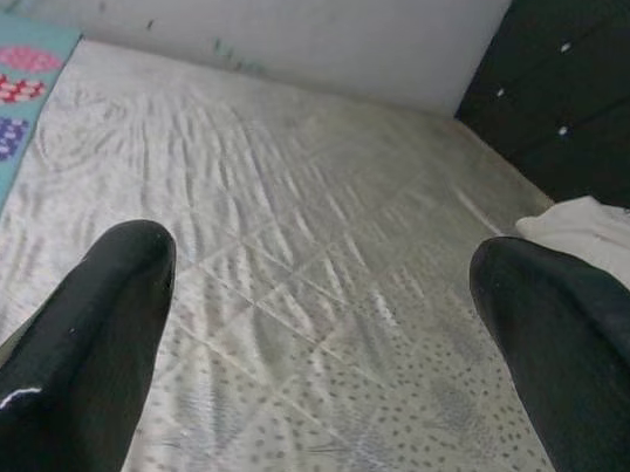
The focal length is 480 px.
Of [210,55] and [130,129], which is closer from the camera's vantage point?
[130,129]

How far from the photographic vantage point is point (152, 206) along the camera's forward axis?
2.299 feet

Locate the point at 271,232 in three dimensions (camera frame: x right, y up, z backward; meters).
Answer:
(-0.067, 0.005, -0.746)

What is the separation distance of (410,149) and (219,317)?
0.858 m

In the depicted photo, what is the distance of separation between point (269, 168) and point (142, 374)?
2.786 ft

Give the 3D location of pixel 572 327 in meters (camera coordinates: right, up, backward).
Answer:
(0.039, -0.014, -0.073)

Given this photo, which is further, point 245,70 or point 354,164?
point 245,70

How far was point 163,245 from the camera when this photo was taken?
9.1 centimetres

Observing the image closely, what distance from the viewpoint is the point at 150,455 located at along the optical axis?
0.419m

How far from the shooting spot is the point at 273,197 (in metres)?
0.835

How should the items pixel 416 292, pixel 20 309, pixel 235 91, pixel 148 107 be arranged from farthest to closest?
pixel 235 91
pixel 148 107
pixel 416 292
pixel 20 309

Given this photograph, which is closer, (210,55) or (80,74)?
(80,74)

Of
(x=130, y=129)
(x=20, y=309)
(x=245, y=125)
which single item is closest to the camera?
(x=20, y=309)

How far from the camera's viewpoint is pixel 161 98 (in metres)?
1.016

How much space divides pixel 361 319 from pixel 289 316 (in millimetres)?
104

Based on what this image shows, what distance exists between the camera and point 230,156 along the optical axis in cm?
90.4

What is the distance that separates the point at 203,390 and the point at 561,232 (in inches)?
29.73

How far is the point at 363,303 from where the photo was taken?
680 mm

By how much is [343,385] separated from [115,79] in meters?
0.842

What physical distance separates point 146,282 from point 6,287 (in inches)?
20.68

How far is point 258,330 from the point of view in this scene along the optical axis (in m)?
0.576

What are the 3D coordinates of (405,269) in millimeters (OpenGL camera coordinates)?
(150, -56, -789)

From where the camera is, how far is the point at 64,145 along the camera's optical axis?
0.754 meters
